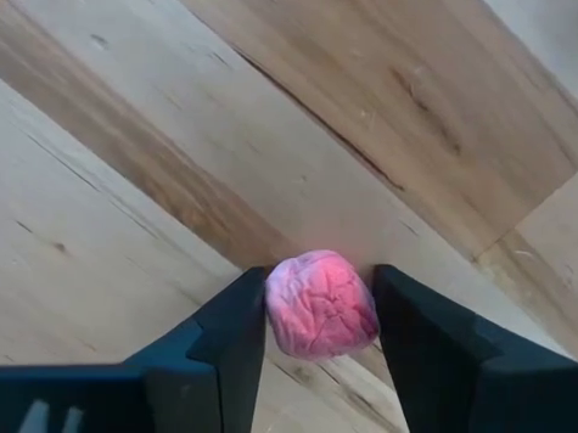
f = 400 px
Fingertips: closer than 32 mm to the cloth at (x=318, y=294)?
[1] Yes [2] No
1

